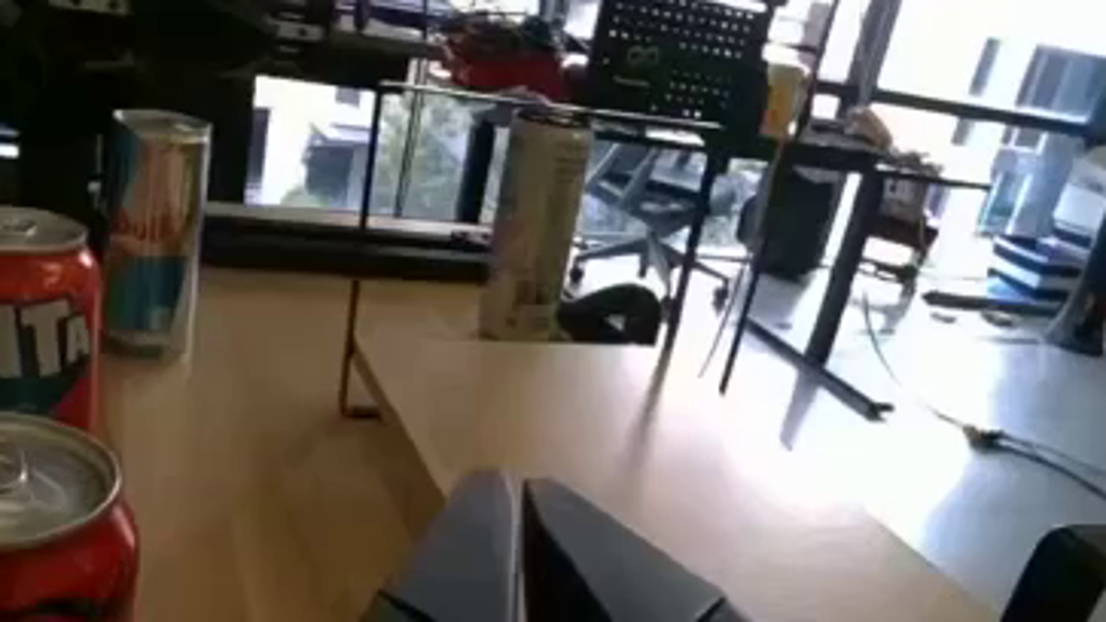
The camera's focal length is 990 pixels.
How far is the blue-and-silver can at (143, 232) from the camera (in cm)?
52.9
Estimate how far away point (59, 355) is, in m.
0.360
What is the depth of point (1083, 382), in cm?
384.1
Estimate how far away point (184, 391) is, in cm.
54.1
